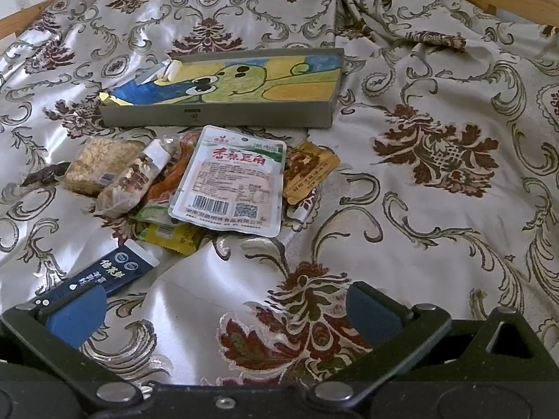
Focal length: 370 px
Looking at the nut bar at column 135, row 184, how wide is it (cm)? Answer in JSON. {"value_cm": 3.2}
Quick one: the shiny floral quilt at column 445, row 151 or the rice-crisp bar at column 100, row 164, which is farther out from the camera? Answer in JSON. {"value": "rice-crisp bar"}
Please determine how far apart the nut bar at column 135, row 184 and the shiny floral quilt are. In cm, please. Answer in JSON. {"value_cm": 33.7}
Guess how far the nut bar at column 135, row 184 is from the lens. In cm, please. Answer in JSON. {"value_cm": 36.4}
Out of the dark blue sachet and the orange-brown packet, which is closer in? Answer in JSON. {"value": "dark blue sachet"}
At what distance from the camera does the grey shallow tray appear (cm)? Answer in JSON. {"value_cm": 48.2}
